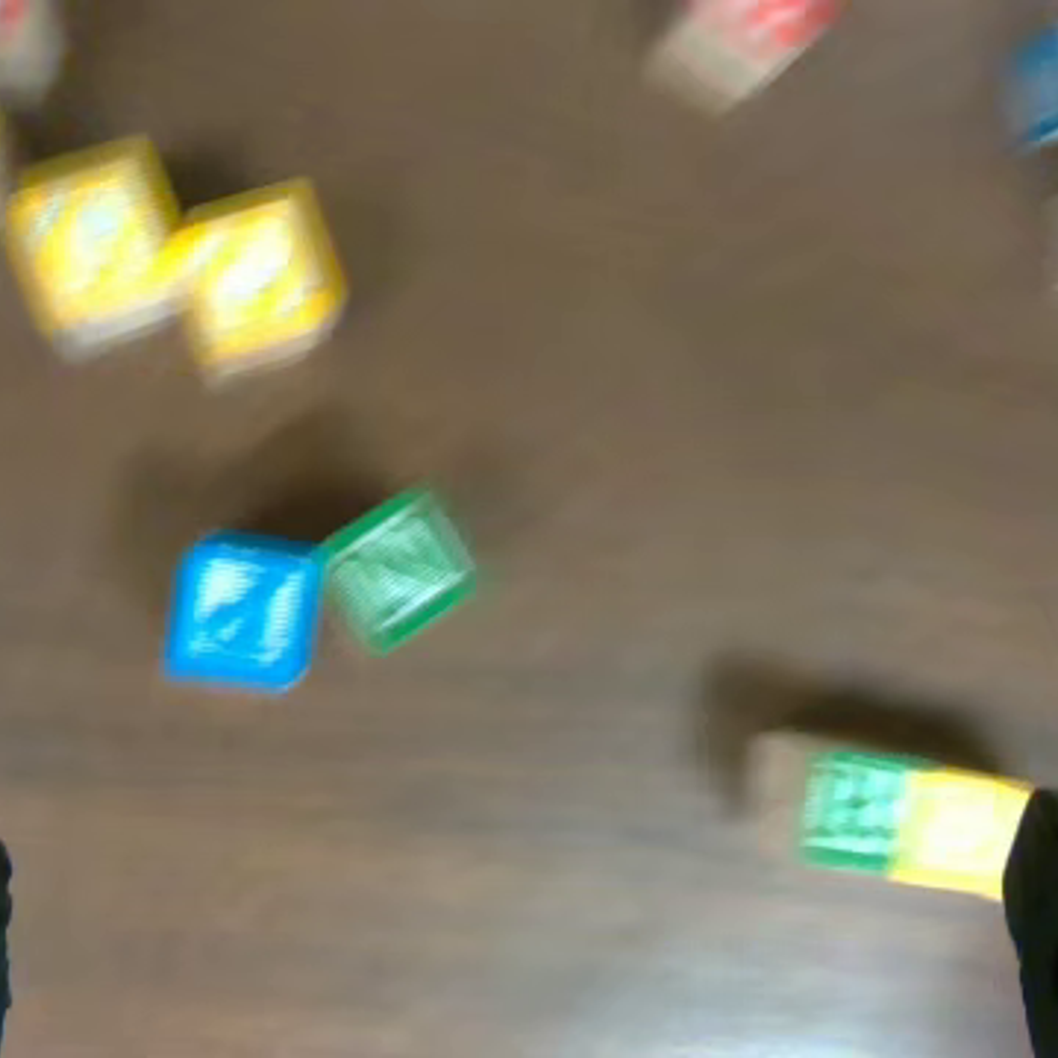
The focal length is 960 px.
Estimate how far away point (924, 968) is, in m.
0.289
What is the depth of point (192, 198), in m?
0.253
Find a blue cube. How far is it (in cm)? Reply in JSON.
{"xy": [245, 618], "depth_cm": 22.3}
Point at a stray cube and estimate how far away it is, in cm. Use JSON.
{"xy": [401, 571], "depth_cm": 23.0}
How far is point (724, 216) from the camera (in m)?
0.285
